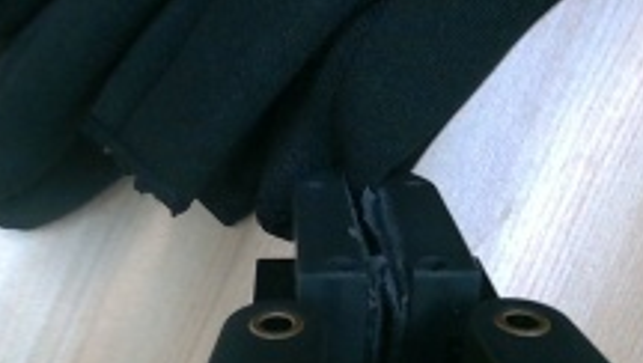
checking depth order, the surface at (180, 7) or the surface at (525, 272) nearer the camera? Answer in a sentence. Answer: The surface at (180, 7) and the surface at (525, 272) differ in depth, and the closer of them is the surface at (180, 7).
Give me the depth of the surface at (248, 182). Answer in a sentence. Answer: The surface at (248, 182) sits 0.141 m from the camera.
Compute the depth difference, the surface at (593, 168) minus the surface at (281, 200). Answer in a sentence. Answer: With the surface at (281, 200) set to zero depth, the surface at (593, 168) sits at 0.040 m.
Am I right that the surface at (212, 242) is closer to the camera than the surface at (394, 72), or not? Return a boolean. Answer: false
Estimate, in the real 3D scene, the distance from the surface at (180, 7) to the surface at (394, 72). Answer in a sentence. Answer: The surface at (180, 7) and the surface at (394, 72) sit about 0.050 m from each other.
